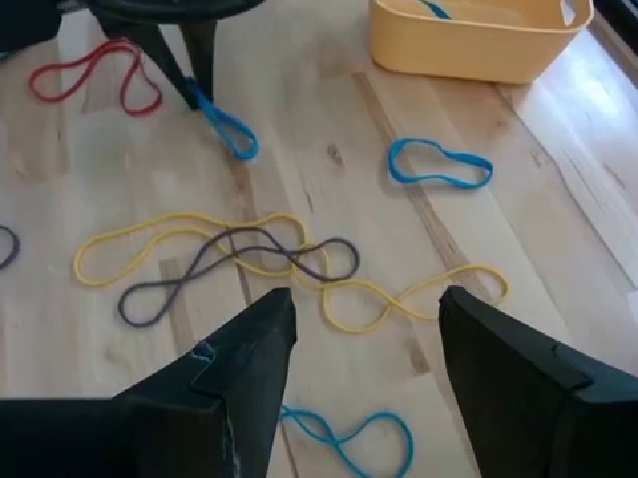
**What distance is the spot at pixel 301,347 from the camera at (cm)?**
24.4cm

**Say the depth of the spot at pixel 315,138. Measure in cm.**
30.5cm

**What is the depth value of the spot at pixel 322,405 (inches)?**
9.1in

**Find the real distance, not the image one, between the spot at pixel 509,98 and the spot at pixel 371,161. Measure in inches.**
5.0in

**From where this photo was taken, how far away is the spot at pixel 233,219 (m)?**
0.276m

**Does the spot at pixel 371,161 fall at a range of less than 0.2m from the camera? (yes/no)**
no

